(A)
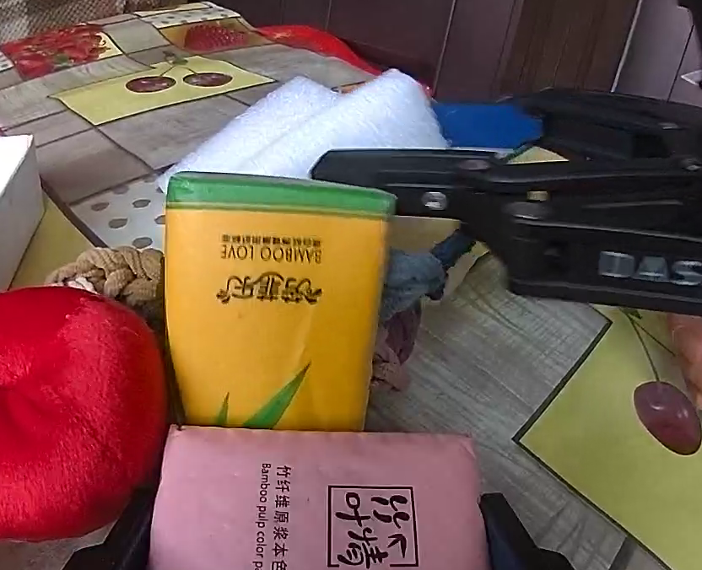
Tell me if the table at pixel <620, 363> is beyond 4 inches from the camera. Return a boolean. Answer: True
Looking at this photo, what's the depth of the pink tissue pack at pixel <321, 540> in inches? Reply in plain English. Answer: 3.5 inches from the camera.
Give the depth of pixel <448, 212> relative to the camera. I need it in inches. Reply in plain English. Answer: 4.9 inches.
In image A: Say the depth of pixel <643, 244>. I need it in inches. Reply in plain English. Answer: 3.6 inches from the camera.
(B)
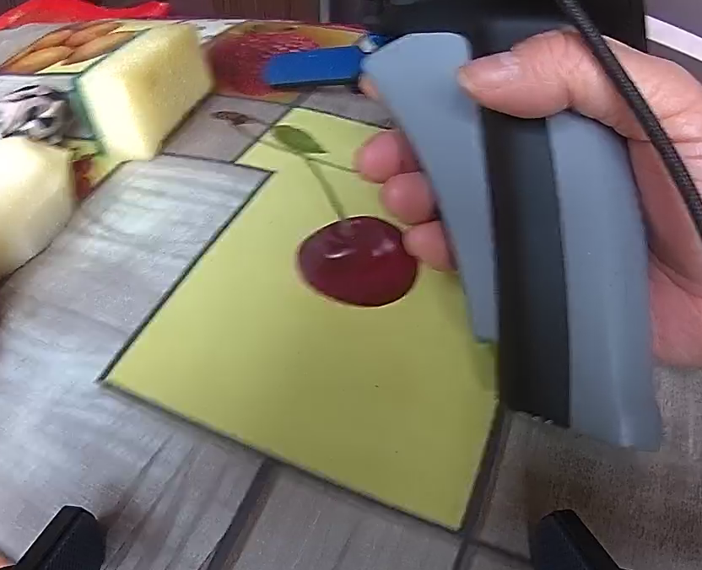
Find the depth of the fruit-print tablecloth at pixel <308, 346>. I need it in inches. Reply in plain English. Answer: 5.5 inches, roughly.
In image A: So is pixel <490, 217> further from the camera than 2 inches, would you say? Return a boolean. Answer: True
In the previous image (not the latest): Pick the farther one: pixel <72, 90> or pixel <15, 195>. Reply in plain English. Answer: The more distant is pixel <72, 90>.
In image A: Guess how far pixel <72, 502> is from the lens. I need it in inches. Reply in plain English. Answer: Around 3.4 inches.
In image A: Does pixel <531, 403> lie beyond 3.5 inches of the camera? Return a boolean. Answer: True
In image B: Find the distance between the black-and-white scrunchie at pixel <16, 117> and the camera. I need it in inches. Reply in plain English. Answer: Roughly 7.2 inches from the viewpoint.
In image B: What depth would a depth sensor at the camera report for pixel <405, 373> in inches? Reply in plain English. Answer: Estimated at 5.4 inches.
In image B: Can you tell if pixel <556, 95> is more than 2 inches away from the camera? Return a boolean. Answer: True
